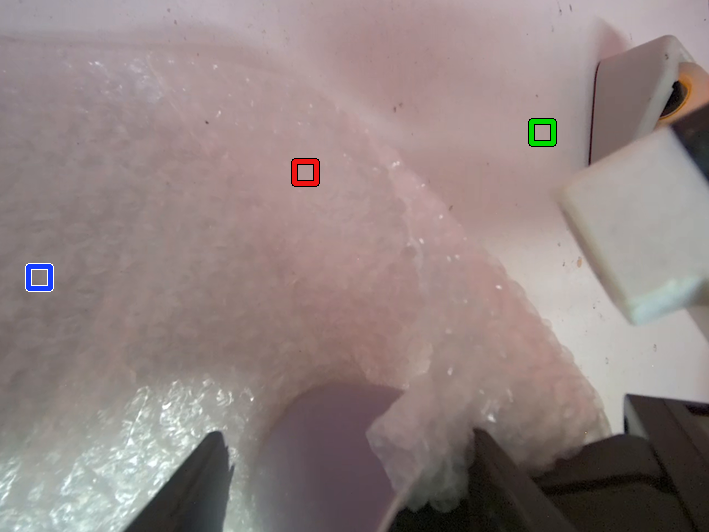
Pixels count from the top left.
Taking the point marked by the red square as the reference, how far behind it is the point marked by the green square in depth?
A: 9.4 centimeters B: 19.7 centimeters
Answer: A
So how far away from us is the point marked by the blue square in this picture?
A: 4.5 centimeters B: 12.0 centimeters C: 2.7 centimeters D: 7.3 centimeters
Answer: B
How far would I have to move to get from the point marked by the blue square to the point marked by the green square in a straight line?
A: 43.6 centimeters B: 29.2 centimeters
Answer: B
